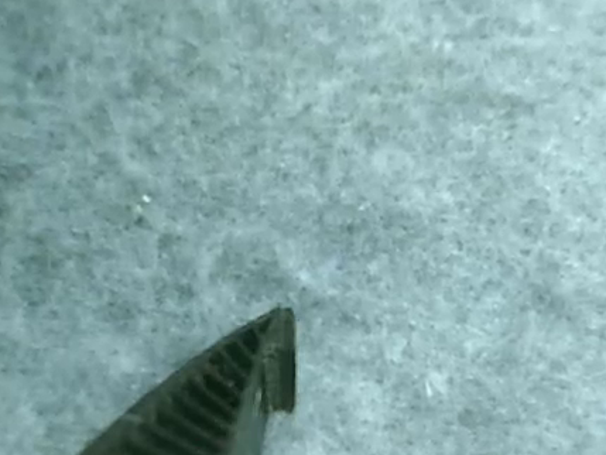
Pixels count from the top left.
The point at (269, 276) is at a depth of 12.8 cm.
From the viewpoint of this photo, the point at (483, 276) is 13.0 cm away.
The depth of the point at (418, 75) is 12.8 cm.
